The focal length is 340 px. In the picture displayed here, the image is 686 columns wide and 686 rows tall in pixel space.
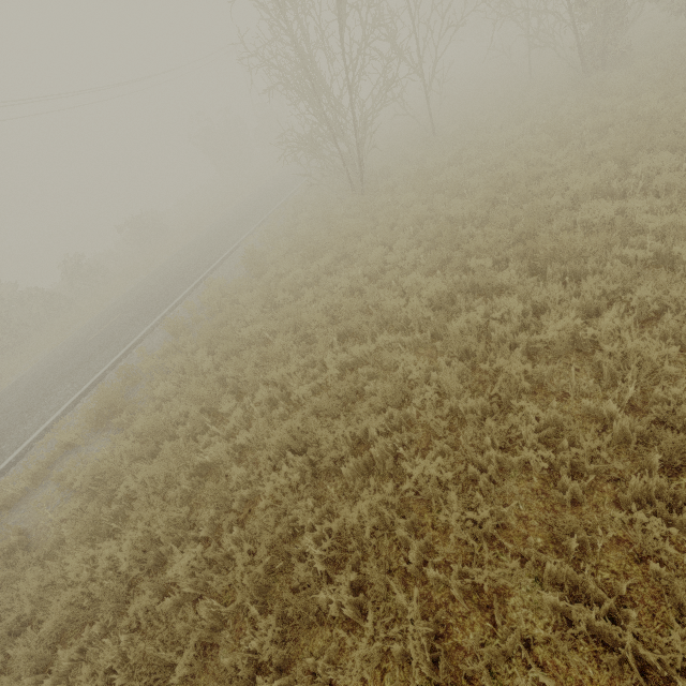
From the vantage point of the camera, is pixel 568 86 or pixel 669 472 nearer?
pixel 669 472

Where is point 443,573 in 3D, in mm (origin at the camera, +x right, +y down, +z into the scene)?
(951, 2191, 3254)

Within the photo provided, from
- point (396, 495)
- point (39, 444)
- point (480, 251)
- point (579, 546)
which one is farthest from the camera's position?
point (39, 444)

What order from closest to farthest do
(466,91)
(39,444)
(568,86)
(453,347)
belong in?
1. (453,347)
2. (39,444)
3. (568,86)
4. (466,91)

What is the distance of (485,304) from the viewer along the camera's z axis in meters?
5.94

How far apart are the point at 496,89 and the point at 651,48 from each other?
741cm

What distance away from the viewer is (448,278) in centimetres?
684

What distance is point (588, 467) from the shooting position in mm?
3525

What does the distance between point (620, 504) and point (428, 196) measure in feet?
32.4

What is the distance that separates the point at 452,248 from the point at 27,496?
11.1 metres

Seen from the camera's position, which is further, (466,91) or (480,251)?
(466,91)

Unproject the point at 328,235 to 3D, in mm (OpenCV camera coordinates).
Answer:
(-520, -3874, 12336)

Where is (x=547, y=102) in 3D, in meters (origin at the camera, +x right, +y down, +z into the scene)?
(7.97, -9.39, 13.38)

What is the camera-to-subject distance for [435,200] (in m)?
10.4

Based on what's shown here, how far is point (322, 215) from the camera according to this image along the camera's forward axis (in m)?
13.7

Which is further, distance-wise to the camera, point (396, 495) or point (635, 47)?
point (635, 47)

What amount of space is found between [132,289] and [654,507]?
2143cm

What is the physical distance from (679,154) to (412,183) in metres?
7.11

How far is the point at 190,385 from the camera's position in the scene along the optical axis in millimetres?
7645

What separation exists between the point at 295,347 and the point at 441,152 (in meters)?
11.8

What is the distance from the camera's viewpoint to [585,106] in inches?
419

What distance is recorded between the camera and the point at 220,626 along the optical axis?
12.9 feet

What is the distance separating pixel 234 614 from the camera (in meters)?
4.05
